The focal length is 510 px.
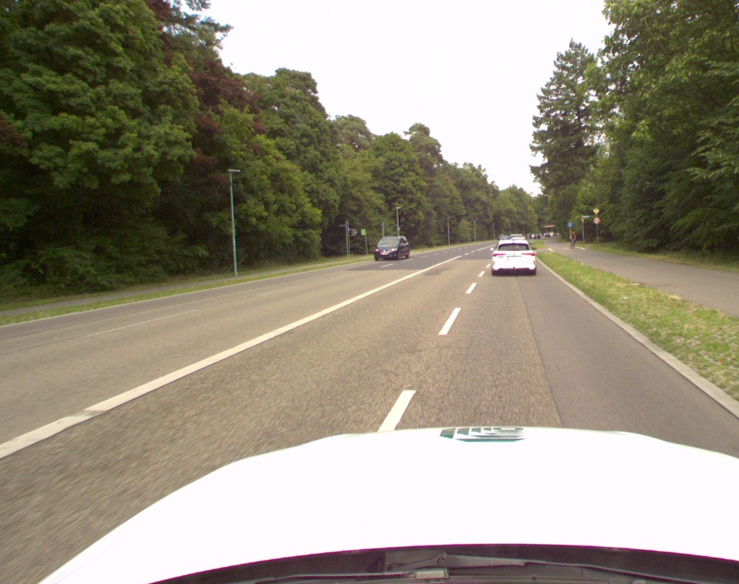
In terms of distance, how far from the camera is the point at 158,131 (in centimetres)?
1966

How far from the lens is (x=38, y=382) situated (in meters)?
6.59

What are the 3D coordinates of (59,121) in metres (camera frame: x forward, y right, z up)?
(17.66, -9.31, 5.34)

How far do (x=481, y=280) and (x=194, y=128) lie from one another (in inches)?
545

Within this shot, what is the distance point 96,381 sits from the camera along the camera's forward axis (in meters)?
6.56

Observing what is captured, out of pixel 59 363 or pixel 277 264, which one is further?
pixel 277 264

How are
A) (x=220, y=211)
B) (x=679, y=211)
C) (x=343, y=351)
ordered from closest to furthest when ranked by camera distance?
1. (x=343, y=351)
2. (x=679, y=211)
3. (x=220, y=211)

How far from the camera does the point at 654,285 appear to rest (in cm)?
1282

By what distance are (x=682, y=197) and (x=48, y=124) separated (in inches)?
1061

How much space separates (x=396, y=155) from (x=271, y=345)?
62.8 meters

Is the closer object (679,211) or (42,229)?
(42,229)

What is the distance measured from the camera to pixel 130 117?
1973 centimetres

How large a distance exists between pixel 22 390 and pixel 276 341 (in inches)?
114

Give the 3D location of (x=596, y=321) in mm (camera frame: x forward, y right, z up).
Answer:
(8477, 3992, -540)

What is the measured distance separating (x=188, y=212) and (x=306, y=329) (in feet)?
69.7

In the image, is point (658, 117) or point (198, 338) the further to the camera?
point (658, 117)

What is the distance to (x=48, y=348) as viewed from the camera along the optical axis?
8.81m

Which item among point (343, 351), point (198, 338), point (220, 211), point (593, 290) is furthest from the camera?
point (220, 211)

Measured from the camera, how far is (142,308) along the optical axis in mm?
13686

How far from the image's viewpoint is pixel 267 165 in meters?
31.7

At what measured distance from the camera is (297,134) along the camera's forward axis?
42879 millimetres

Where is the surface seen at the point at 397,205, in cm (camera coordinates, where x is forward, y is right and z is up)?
(6737, 410, 1130)

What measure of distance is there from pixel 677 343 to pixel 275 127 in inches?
1537
